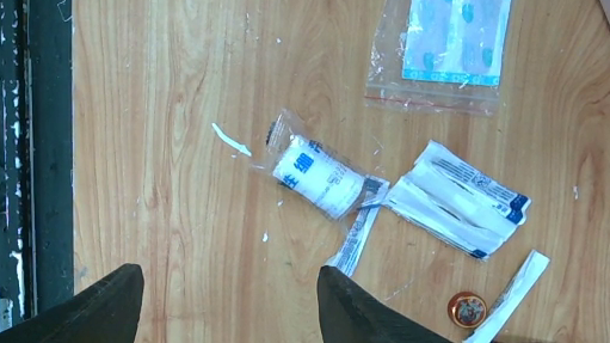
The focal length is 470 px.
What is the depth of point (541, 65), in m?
0.31
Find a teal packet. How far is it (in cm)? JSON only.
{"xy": [438, 50], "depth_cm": 30.7}
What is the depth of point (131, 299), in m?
0.14
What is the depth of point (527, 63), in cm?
30.8
